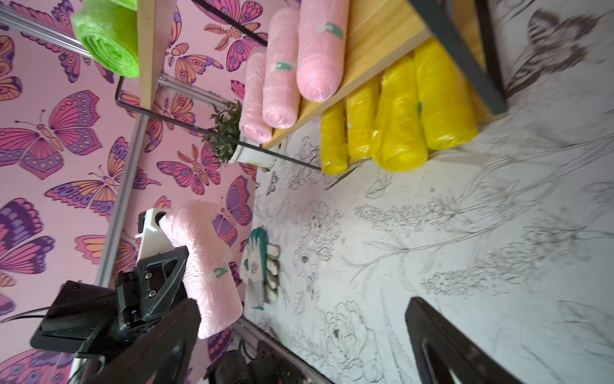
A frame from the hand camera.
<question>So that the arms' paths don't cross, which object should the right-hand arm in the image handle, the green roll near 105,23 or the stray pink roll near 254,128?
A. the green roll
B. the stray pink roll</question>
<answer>B</answer>
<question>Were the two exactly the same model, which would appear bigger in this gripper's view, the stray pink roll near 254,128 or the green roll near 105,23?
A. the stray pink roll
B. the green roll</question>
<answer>B</answer>
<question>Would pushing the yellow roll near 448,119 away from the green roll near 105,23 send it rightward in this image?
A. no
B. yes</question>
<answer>B</answer>
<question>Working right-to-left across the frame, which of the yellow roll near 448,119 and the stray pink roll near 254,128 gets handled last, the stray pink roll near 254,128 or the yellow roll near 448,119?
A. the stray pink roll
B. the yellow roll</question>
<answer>A</answer>
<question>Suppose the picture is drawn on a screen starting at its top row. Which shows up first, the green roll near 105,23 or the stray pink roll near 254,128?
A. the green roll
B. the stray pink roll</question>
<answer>A</answer>
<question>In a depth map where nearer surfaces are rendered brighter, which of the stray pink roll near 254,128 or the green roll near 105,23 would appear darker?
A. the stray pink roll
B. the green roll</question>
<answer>A</answer>
